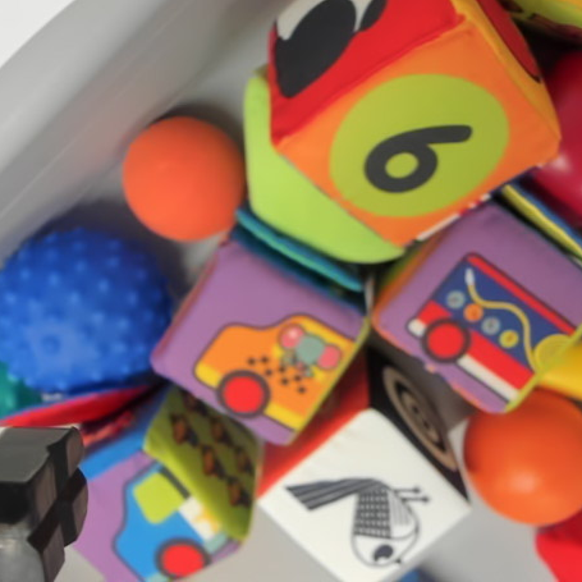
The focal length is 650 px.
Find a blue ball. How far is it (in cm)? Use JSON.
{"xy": [77, 310], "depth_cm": 29.3}
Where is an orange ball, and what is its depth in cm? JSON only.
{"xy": [184, 182], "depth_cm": 30.0}
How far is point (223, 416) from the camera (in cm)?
37.8
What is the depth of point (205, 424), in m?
0.355
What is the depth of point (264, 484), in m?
0.323
